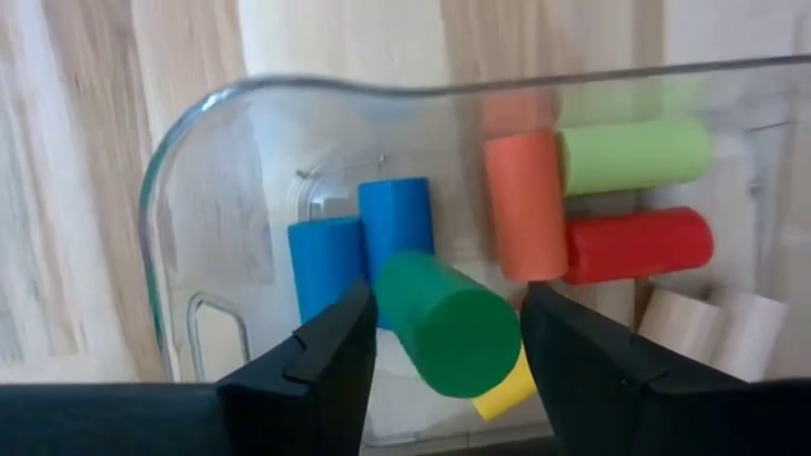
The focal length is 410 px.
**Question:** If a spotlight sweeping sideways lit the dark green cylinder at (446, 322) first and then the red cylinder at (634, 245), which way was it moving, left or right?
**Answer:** right

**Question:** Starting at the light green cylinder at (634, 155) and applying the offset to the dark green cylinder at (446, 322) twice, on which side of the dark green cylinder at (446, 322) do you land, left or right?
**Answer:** left

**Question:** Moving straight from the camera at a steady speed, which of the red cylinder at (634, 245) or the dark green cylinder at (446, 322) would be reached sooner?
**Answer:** the dark green cylinder

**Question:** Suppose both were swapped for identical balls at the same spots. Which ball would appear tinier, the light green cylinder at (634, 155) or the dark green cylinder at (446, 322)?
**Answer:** the light green cylinder

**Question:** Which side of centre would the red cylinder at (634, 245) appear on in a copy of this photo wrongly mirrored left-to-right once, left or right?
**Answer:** left

